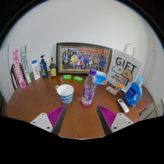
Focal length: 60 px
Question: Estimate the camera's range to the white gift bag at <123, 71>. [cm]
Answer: It's about 48.7 centimetres away.

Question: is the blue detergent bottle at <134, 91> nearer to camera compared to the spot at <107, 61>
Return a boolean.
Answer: True

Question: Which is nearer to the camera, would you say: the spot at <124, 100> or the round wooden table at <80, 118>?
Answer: The nearer one is the round wooden table at <80, 118>.

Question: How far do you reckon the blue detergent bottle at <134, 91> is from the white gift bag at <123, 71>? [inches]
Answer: 8.6 inches or so.

